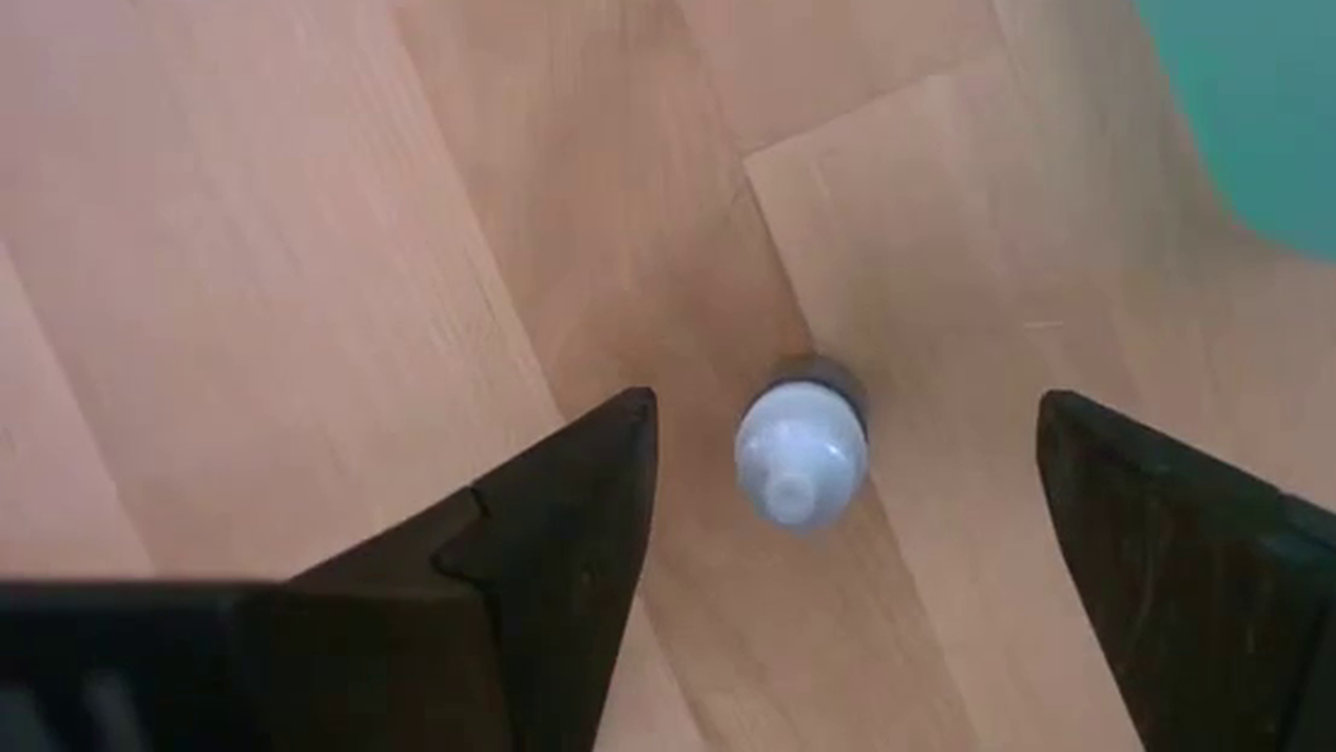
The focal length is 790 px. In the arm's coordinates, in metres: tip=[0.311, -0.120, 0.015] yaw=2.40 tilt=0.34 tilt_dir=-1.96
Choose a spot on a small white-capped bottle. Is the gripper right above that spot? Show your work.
Small white-capped bottle: pixel (803, 448)
Spot straight below the gripper: (845, 448)
Error right in the image ≈ -0.005 m
Error up in the image ≈ 0.002 m
Image right, in the arm's axes = (cos(yaw), sin(yaw)) = (cos(2.40), sin(2.40)) = (-0.737, 0.675)
Image up, in the arm's axes = (-sin(yaw), cos(yaw)) = (-0.675, -0.737)
Move = error right * image right + error up * image up = -0.005 * (-0.737, 0.675) + 0.002 * (-0.675, -0.737) = (0.002, -0.005) m
Target = tip + move = (0.311, -0.120) + (0.002, -0.005) = (0.313, -0.125) m
Distance to move = sqrt(0.002^2 + (-0.005)^2) = 0.005 m
Lined up (within 0.02 m)? 0.005 < 0.02, so yes
